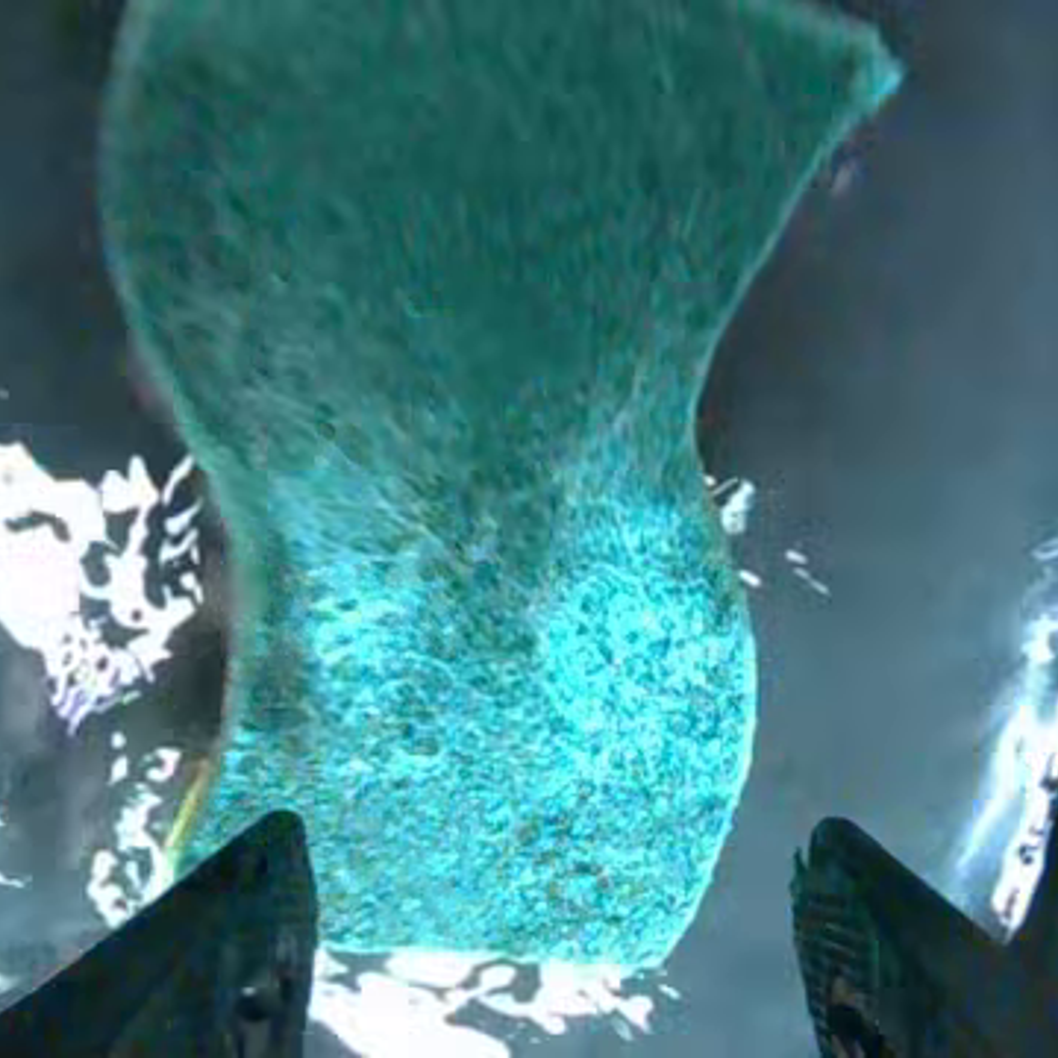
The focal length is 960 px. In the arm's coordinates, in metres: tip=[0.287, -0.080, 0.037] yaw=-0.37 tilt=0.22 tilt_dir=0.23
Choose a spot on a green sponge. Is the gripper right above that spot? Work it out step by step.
Green sponge: pixel (448, 195)
Spot straight below the gripper: (502, 691)
Gap right in the picture ≈ -0.005 m
Gap up in the picture ≈ 0.063 m
Picture right, in the arm's axes = (cos(yaw), sin(yaw)) = (cos(-0.37), sin(-0.37)) = (0.932, -0.362)
Picture up, in the arm's axes = (-sin(yaw), cos(yaw)) = (0.362, 0.932)
Move = gap right × picture right + gap up × picture up = -0.005 × (0.932, -0.362) + 0.063 × (0.362, 0.932) = (0.018, 0.061) m
New position = tip + move = (0.287, -0.080) + (0.018, 0.061) = (0.305, -0.019) m
Length of the move = √(0.018² + 0.061²) = 0.064 m
Lined up (within 0.02 m)? 0.064 ≥ 0.02, so no
